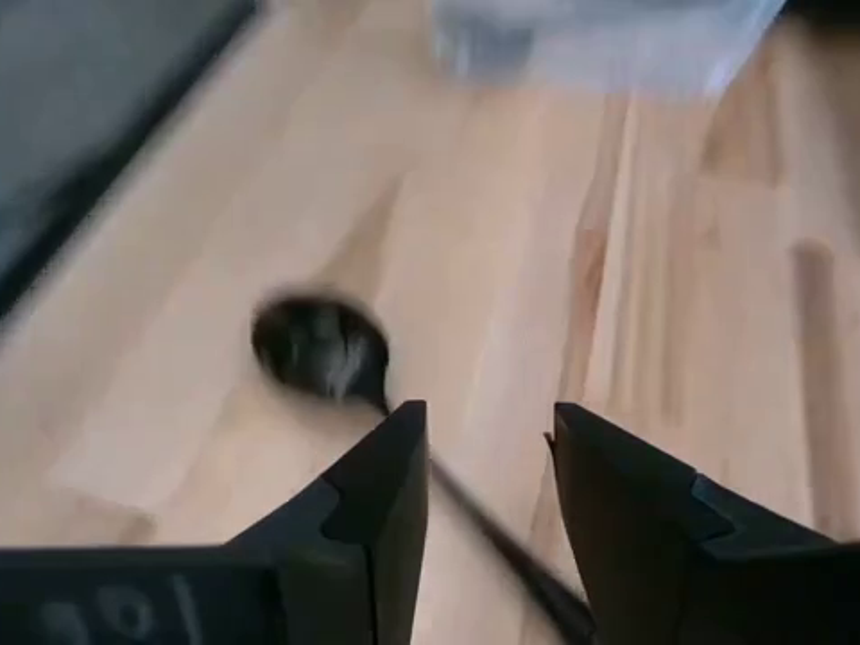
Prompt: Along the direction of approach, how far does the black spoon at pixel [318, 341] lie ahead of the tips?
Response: approximately 106 millimetres

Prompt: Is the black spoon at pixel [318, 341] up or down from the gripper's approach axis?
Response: down

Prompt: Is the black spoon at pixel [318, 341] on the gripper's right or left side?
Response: left

